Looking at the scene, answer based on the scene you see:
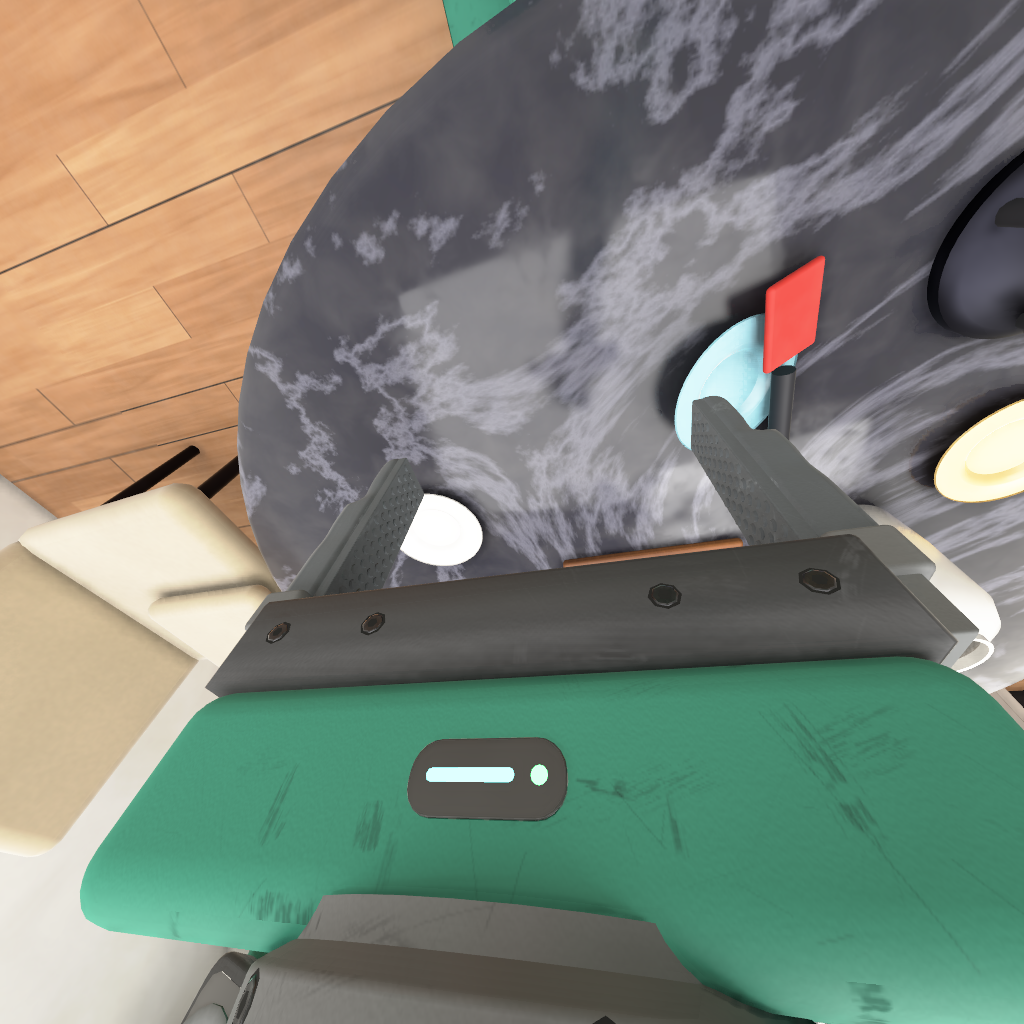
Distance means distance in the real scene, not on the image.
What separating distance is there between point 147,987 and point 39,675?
1.894m

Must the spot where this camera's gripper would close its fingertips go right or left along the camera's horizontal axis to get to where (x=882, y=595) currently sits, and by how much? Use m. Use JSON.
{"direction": "right", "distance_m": 0.036}

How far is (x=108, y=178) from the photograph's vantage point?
2.776 feet

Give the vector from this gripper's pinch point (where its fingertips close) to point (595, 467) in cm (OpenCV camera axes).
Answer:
(7.1, -2.1, 22.5)

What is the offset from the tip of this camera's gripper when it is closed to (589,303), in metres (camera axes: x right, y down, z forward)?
(0.047, -0.135, 0.134)

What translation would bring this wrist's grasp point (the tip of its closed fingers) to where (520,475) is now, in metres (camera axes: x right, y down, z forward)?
(-0.004, -0.014, 0.237)

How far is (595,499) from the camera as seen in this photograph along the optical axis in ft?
1.312

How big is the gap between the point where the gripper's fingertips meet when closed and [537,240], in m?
0.201

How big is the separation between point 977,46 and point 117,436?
76.22 inches

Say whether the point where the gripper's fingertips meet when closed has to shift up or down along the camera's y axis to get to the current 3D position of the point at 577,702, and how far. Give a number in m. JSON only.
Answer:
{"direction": "down", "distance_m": 0.048}

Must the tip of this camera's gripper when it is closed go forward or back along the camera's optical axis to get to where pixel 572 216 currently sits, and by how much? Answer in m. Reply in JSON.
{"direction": "forward", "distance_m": 0.103}

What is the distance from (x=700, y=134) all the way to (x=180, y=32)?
110.3 centimetres

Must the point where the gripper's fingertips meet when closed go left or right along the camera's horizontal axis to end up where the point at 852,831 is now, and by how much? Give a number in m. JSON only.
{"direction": "right", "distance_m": 0.018}

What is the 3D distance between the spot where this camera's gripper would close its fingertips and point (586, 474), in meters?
0.240

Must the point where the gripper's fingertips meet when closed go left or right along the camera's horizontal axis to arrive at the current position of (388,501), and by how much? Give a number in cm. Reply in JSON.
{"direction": "left", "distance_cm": 5.8}

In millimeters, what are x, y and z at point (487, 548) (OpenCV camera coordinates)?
(-30, 45, 458)

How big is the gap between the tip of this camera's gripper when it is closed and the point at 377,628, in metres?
0.101

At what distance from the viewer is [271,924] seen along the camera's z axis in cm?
4.0

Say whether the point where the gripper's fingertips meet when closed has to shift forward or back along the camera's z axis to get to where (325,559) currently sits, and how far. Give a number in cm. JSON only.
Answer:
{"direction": "back", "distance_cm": 4.0}

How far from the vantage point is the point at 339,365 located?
1.077 ft
